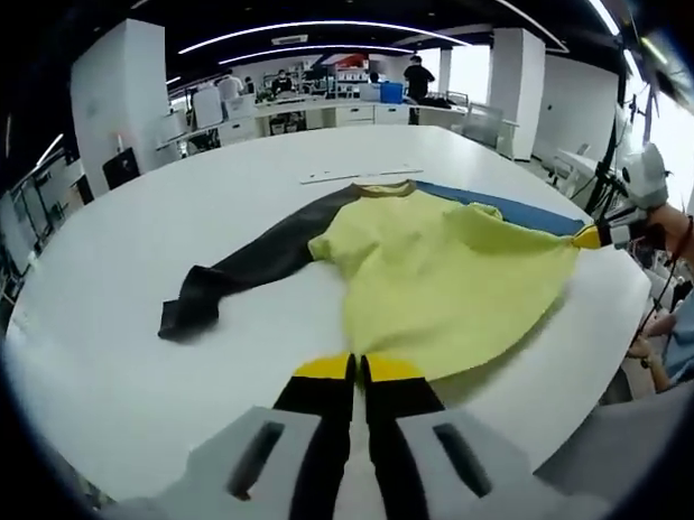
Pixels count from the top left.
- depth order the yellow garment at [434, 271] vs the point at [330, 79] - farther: point at [330, 79]
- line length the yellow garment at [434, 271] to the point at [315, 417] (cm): 23
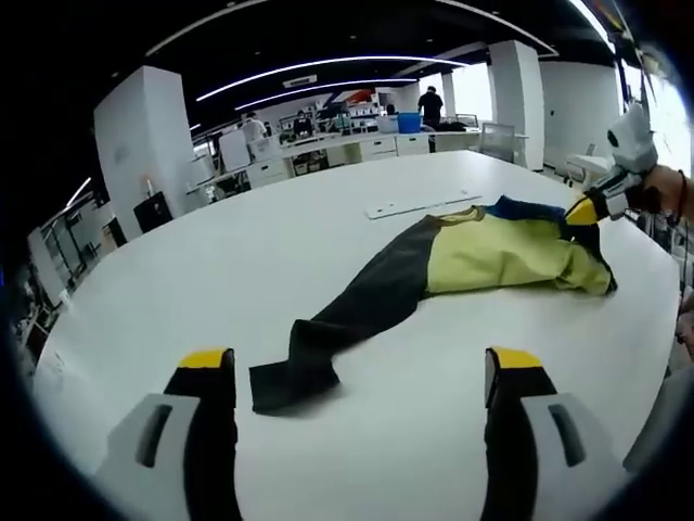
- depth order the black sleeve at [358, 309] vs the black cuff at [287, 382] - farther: black sleeve
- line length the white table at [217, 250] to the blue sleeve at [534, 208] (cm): 70
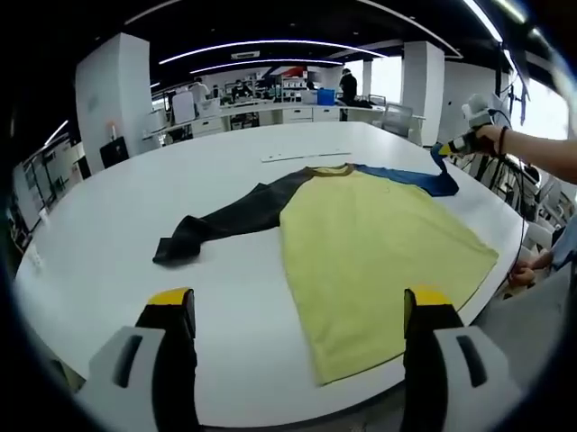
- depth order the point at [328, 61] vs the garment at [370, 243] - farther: point at [328, 61]
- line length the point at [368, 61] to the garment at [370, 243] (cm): 721
